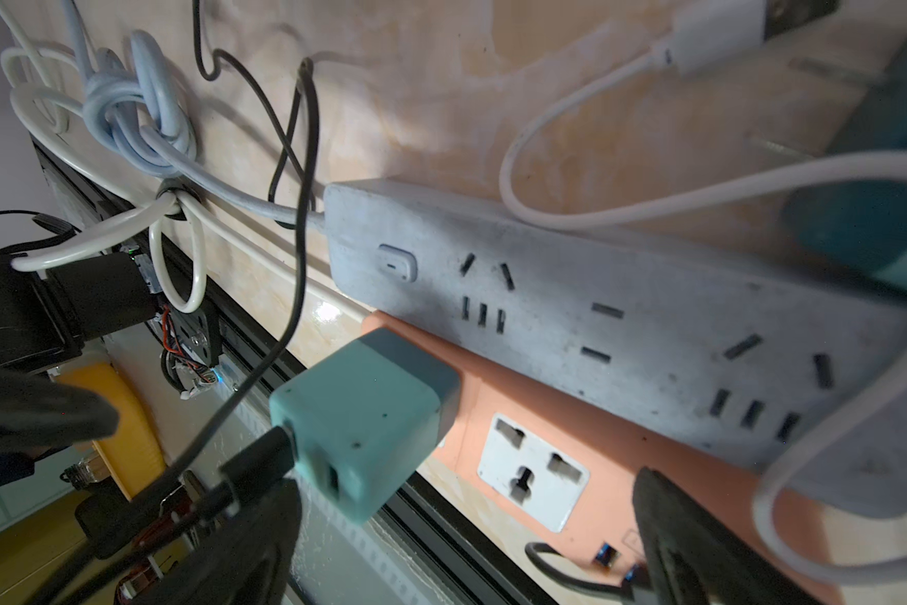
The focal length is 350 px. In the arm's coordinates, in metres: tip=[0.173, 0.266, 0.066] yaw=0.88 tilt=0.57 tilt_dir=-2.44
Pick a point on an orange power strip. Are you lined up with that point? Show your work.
Orange power strip: pixel (571, 408)
Going straight down, the gripper lands at: (514, 433)
Offset right in the image ≈ 0.017 m
Offset up in the image ≈ 0.011 m
Image right, in the arm's axes = (cos(yaw), sin(yaw)) = (cos(0.88), sin(0.88)) = (0.637, 0.771)
Image up, in the arm's axes = (-sin(yaw), cos(yaw)) = (-0.771, 0.637)
Move = offset right × image right + offset up × image up = 0.017 × (0.637, 0.771) + 0.011 × (-0.771, 0.637) = (0.002, 0.020) m
Goal = tip + move = (0.173, 0.266) + (0.002, 0.020) = (0.175, 0.286) m
Length of the move = √(0.002² + 0.020²) = 0.02010 m
Lined up (within 0.02 m)? 0.02010 ≥ 0.02, so no
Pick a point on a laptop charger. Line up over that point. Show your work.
Laptop charger: pixel (364, 418)
Going straight down, the gripper lands at: (514, 433)
Offset right in the image ≈ -0.031 m
Offset up in the image ≈ 0.016 m
Image right, in the arm's axes = (cos(yaw), sin(yaw)) = (cos(0.88), sin(0.88)) = (0.637, 0.771)
Image up, in the arm's axes = (-sin(yaw), cos(yaw)) = (-0.771, 0.637)
Move = offset right × image right + offset up × image up = -0.031 × (0.637, 0.771) + 0.016 × (-0.771, 0.637) = (-0.032, -0.014) m
Goal = tip + move = (0.173, 0.266) + (-0.032, -0.014) = (0.141, 0.252) m
Length of the move = √((-0.032)² + (-0.014)²) = 0.035 m
Already lined up (within 0.02 m)? 0.035 ≥ 0.02, so no
